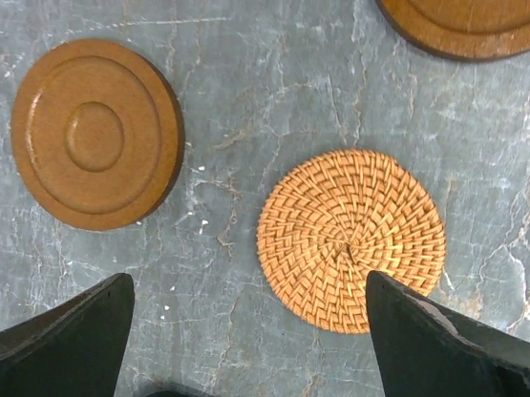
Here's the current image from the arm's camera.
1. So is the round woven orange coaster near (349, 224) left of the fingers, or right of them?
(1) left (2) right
2
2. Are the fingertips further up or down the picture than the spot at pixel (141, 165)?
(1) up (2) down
2
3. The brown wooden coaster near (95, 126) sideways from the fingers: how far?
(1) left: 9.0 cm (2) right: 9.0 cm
1
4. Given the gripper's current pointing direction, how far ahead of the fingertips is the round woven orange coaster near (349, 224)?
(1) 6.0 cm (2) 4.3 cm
1
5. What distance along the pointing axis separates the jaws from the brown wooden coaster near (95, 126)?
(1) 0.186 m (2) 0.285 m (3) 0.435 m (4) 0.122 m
4
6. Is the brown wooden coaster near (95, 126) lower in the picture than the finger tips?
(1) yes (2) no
2
